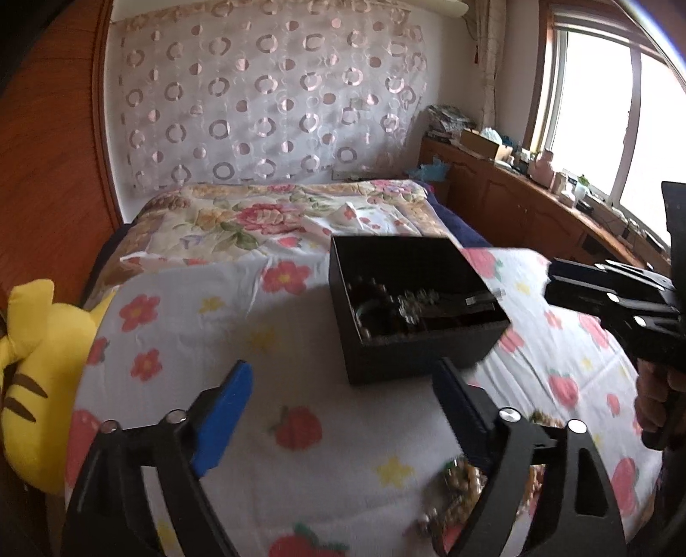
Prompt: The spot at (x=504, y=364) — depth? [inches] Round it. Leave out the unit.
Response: 8

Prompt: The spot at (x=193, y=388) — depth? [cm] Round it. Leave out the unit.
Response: 17

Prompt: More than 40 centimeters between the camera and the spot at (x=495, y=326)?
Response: no

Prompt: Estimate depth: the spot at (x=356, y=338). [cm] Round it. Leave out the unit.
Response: 16

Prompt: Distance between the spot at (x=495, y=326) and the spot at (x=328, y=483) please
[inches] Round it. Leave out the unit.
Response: 6

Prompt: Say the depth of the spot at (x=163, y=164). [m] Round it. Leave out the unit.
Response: 1.46

